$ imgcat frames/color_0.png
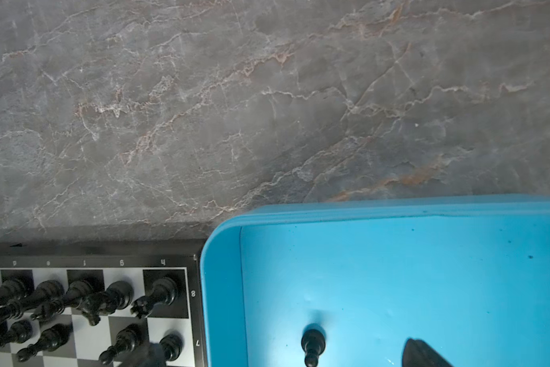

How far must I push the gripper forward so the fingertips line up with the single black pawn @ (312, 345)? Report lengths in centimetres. Approximately 4.8 cm.
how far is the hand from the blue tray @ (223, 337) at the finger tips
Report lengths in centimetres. approx 6.1 cm
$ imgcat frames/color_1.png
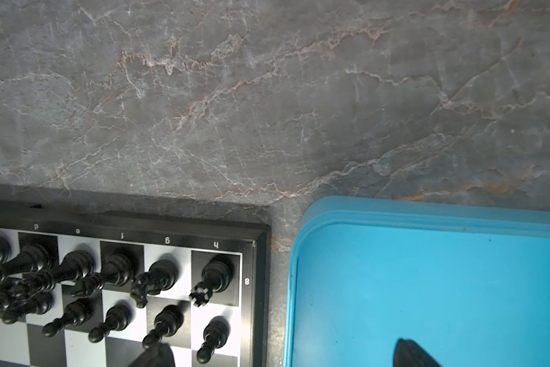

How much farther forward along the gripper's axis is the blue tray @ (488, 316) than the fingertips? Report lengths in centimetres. Around 5.0 cm forward.
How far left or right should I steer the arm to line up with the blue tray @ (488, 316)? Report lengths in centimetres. About 12.3 cm to the right.
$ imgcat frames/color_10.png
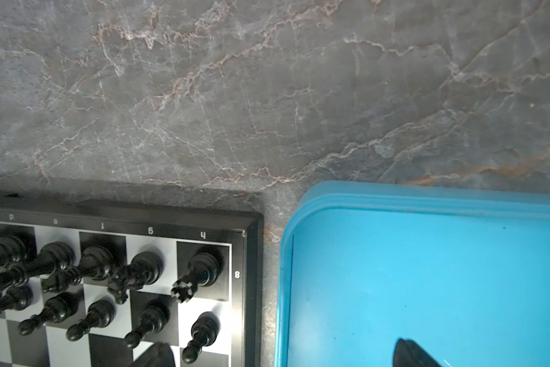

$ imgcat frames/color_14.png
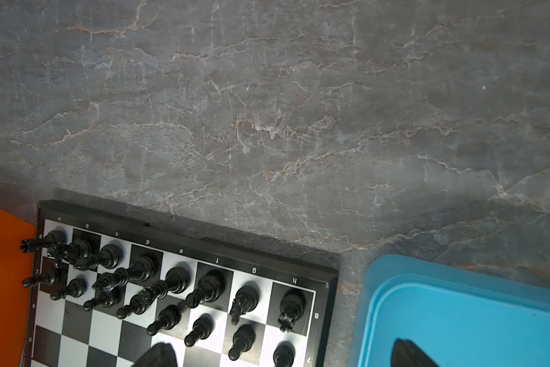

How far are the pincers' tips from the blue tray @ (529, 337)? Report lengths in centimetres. 18.6 cm in a straight line.
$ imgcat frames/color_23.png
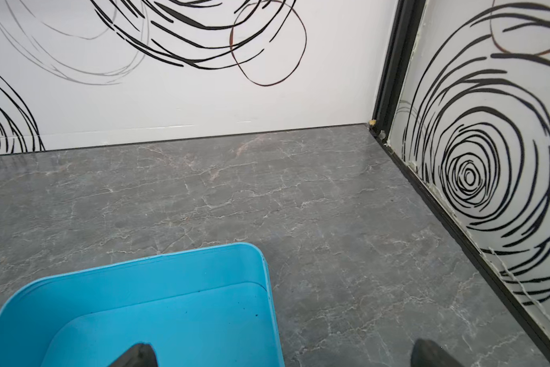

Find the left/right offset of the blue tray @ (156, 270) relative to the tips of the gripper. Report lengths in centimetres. About 9.9 cm to the left, I think.
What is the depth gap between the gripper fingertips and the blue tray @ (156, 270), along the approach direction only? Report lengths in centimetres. 10.9 cm more.
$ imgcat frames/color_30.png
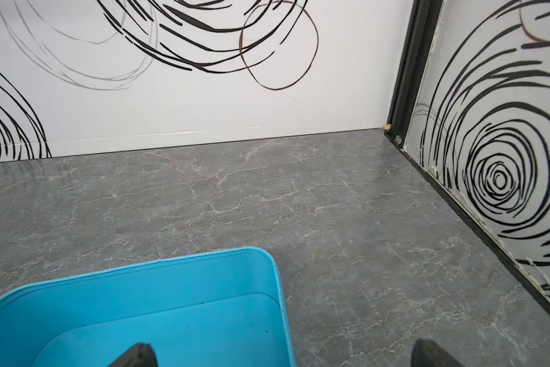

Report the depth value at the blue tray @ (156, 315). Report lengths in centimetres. 21.6 cm from the camera.
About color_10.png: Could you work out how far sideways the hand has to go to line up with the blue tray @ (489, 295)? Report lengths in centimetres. Probably 11.3 cm to the right.
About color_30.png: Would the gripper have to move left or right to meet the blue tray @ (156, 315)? Hmm, left.
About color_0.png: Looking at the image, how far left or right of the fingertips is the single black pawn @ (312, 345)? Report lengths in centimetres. Roughly 2.0 cm to the right for the single black pawn @ (312, 345).
